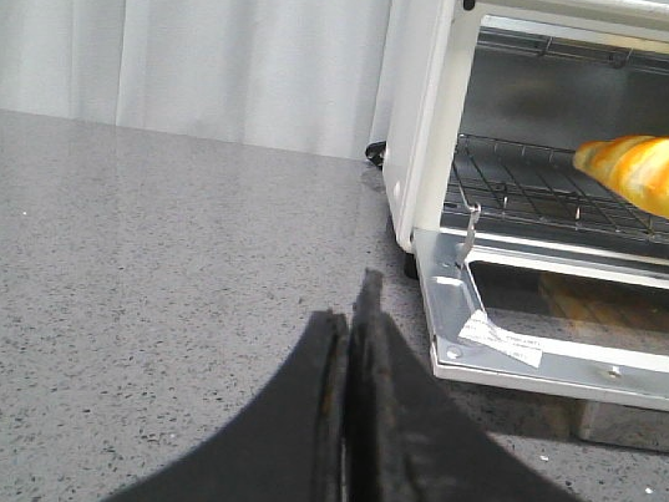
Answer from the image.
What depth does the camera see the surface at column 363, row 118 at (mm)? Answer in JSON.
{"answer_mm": 755}
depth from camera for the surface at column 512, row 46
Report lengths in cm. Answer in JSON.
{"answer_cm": 46.5}
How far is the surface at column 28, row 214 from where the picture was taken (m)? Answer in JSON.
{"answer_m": 0.453}
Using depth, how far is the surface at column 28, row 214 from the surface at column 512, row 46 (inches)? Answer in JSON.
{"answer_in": 15.1}
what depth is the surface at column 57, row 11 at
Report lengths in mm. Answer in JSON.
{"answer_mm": 701}
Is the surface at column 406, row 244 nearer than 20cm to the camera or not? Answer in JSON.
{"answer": false}
